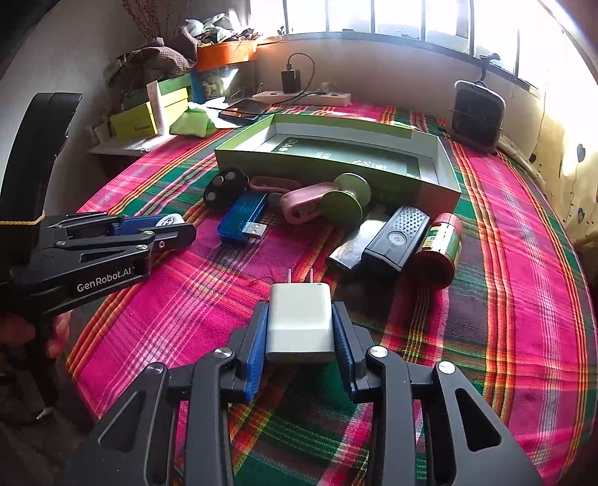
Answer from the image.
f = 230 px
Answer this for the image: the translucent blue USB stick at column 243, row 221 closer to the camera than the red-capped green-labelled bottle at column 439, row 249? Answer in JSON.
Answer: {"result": false}
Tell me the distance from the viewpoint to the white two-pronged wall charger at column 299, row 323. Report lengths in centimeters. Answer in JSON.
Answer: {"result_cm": 10.4}
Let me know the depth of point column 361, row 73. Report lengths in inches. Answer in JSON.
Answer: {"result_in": 19.0}
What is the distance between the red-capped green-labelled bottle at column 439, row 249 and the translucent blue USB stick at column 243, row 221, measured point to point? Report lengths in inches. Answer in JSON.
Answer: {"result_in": 5.3}
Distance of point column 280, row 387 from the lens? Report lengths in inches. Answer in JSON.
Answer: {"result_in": 4.0}
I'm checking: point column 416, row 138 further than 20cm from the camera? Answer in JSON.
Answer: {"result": true}
